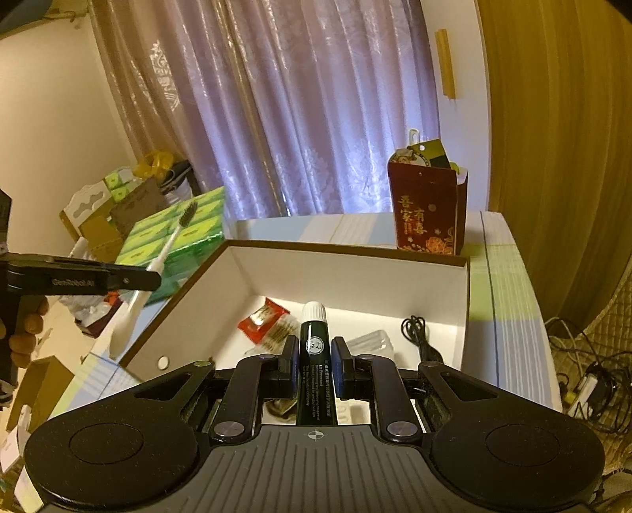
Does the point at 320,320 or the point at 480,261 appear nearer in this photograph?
the point at 320,320

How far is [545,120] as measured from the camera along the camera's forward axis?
0.366m

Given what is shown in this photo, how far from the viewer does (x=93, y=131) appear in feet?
4.388

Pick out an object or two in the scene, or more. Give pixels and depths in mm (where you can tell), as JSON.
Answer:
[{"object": "black cable", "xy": [418, 336]}, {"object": "red packet", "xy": [263, 317], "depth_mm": 415}, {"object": "box", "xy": [356, 272], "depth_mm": 365}, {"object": "striped tablecloth", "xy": [501, 307], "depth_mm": 354}, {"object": "toothbrush", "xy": [158, 260]}, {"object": "dark green lip-balm tube", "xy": [315, 355], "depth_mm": 117}]

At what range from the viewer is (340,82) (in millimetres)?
1139

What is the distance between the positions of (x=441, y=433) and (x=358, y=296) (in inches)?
13.47

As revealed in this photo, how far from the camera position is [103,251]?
3.541 ft

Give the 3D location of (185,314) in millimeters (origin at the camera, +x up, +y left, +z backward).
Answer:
(-55, 175, -368)

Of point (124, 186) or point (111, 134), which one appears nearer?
point (124, 186)

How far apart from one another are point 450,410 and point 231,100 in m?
1.534

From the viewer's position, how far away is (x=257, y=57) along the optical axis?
1094mm

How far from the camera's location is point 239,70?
3.695 feet

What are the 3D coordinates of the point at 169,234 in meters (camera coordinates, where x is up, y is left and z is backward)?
(0.079, 0.297, -0.549)

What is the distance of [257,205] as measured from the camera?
5.269 feet

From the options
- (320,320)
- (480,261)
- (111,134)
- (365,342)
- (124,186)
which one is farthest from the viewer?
(111,134)

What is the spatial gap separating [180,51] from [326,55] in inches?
30.74

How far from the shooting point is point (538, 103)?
1.156ft

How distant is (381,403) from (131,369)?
33.0cm
